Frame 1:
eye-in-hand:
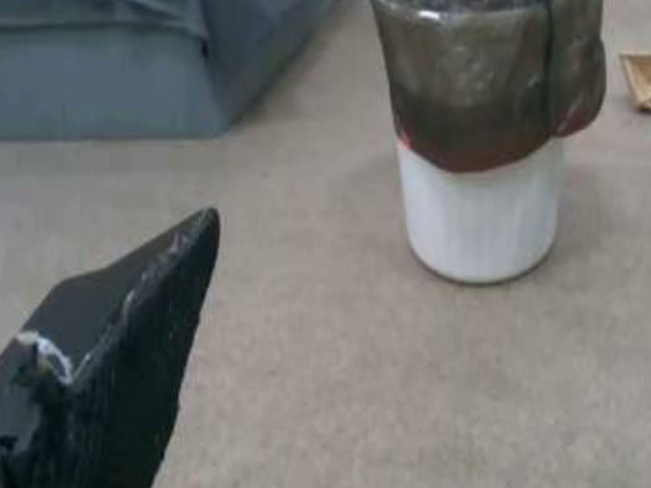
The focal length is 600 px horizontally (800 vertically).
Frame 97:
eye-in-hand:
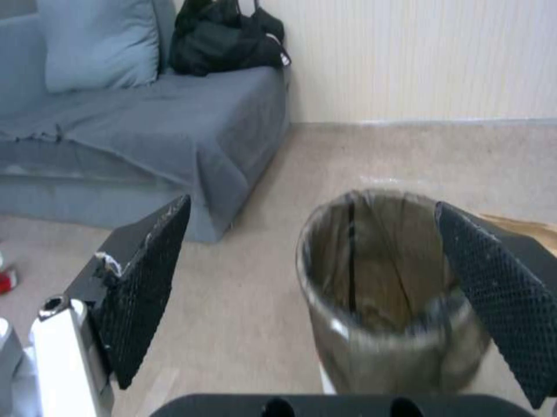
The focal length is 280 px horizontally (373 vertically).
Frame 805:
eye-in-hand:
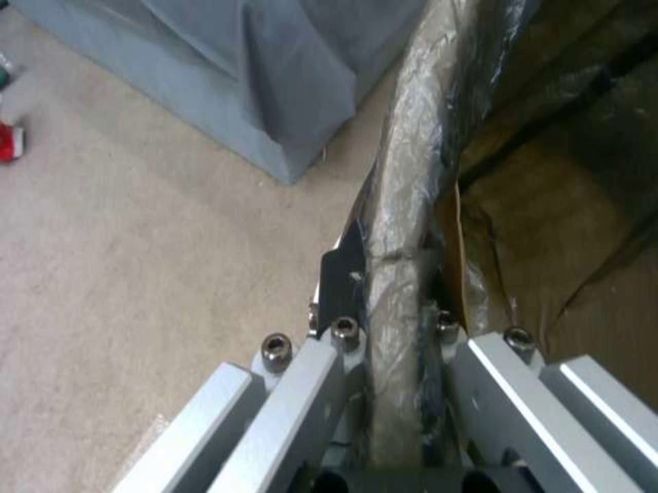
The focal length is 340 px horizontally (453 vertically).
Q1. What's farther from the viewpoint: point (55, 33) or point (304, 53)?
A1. point (55, 33)

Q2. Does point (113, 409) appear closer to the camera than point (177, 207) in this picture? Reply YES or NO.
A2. YES

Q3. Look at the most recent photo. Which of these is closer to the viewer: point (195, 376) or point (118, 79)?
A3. point (195, 376)

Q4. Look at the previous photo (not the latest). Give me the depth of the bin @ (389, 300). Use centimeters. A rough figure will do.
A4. roughly 57 centimeters

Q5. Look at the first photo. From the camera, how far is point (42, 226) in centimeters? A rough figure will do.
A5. roughly 99 centimeters

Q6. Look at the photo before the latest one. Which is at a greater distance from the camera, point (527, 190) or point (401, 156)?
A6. point (401, 156)

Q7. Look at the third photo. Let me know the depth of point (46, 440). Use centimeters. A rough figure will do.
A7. roughly 46 centimeters

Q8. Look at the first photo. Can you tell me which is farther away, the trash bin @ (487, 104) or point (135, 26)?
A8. point (135, 26)

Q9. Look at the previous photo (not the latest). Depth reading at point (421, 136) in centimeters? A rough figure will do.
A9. roughly 117 centimeters

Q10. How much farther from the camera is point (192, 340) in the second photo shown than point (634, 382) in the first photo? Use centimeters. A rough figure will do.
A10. 12 centimeters

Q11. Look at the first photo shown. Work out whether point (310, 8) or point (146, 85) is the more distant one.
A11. point (310, 8)

